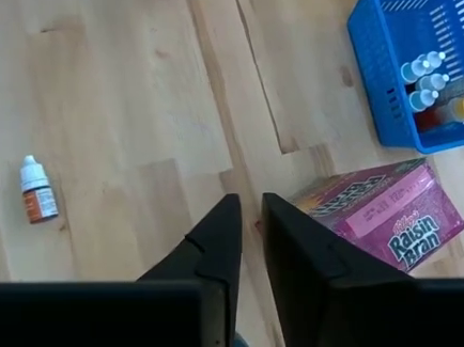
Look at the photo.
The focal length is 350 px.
Prompt: Between the small brown white-capped dropper bottle at x=37, y=191 and the blue slotted plastic basket at x=386, y=59, which sits farther from the robot's fingertips?
Response: the blue slotted plastic basket

Prompt: Across the image, toward the pink printed cardboard carton at x=386, y=214, which way does the small brown white-capped dropper bottle at x=37, y=191 need to go? Left or right?
Response: right

Prompt: The pink printed cardboard carton at x=386, y=214 stays where it is. Does the blue slotted plastic basket at x=386, y=59 need to move up or down in the image to get there?
Response: down

